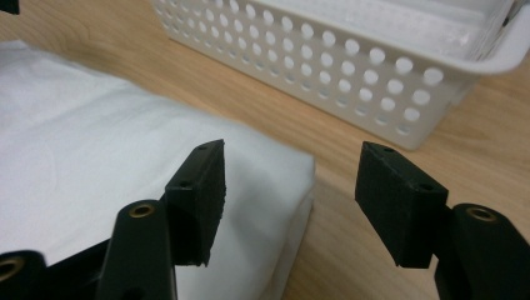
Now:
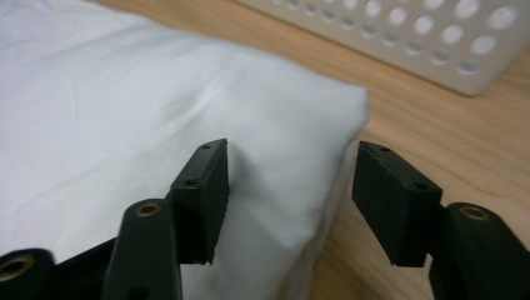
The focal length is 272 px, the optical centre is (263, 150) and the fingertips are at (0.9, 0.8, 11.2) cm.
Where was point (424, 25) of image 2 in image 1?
[365, 95]
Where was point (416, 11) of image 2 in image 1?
[358, 84]
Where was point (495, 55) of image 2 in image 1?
[422, 123]
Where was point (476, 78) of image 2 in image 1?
[412, 137]
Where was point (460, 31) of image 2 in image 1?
[393, 103]
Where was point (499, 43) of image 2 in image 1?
[422, 114]
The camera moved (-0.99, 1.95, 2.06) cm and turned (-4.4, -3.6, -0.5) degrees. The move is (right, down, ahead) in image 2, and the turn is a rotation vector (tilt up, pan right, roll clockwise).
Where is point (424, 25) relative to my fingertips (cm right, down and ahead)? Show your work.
Match in image 1: (365, 95)
Lens distortion: small
Corrected for the turn = (365, 95) rotated by (4.4, 3.6, 0.5) degrees = (388, 72)
Disparity in y = 72 - 25 = 47 px
Pixels from centre = 72 - 150 = -78 px
Depth = (focal length · move down - pixels from centre · move ahead) / disparity = (272 · 1.95 - (-78) · 2.06) / 47 = (530.4 - (-160.68)) / 47 = 691.08 / 47 = 14.7 cm
Right of the camera = (x - centre x) · depth / focal length = (424 - 263) · 14.7 / 272 = 8.7 cm
Down from the camera = (y - centre y) · depth / focal length = (25 - 150) · 14.7 / 272 = -6.8 cm
Offset = (right, down, depth) - fingertips = (8.7, -6.8, 14.7) - (0.9, 0.8, 11.2) = (7.8, -7.6, 3.5) cm
Would closing now pinch that exact spot? no
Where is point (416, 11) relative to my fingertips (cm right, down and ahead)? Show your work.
Match in image 1: (358, 84)
Lens distortion: small
Corrected for the turn = (358, 84) rotated by (4.4, 3.6, 0.5) degrees = (381, 60)
Disparity in y = 60 - 11 = 49 px
Pixels from centre = 60 - 150 = -90 px
Depth = (focal length · move down - pixels from centre · move ahead) / disparity = (272 · 1.95 - (-90) · 2.06) / 49 = (530.4 - (-185.4)) / 49 = 715.8 / 49 = 14.6 cm
Right of the camera = (x - centre x) · depth / focal length = (416 - 263) · 14.6 / 272 = 8.2 cm
Down from the camera = (y - centre y) · depth / focal length = (11 - 150) · 14.6 / 272 = -7.5 cm
Offset = (right, down, depth) - fingertips = (8.2, -7.5, 14.6) - (0.9, 0.8, 11.2) = (7.3, -8.3, 3.4) cm
Would closing now pinch that exact spot? no
